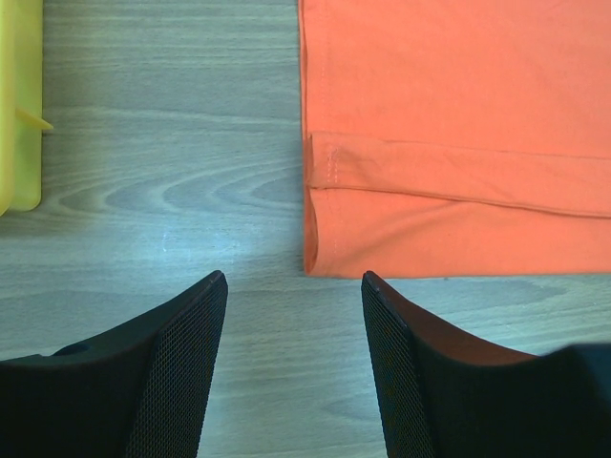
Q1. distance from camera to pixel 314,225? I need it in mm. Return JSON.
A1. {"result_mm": 238}

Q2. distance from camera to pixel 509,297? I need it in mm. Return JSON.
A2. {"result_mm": 266}

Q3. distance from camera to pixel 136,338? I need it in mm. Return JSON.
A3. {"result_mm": 82}

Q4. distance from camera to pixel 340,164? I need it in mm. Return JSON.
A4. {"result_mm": 238}

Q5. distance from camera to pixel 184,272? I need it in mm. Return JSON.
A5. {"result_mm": 240}

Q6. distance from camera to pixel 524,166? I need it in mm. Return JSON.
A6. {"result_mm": 271}

